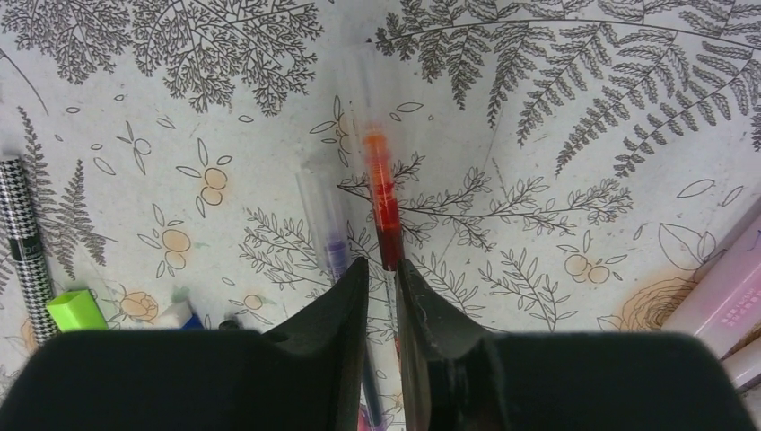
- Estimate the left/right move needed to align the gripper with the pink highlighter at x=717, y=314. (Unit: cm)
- I'd say 12.7 cm to the right.
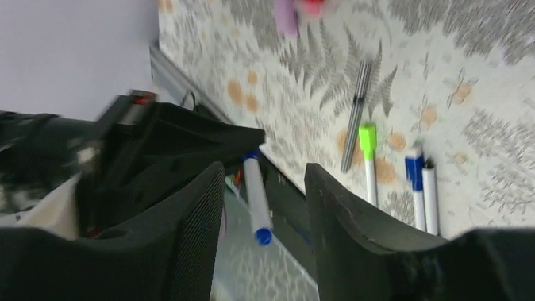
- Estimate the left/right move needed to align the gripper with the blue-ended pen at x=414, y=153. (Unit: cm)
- I'd say 13.6 cm to the right.
